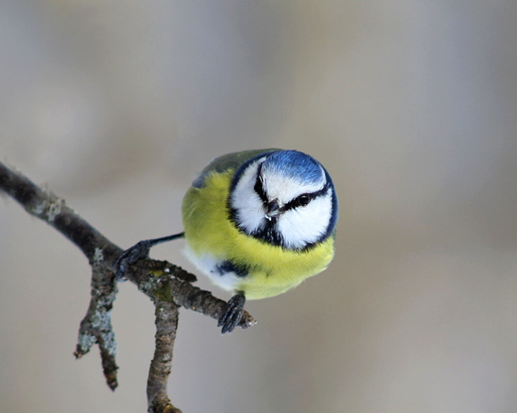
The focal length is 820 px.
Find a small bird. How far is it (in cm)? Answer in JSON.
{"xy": [255, 224], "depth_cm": 23.3}
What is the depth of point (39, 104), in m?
0.337
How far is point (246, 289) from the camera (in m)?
0.242
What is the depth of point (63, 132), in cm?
34.4
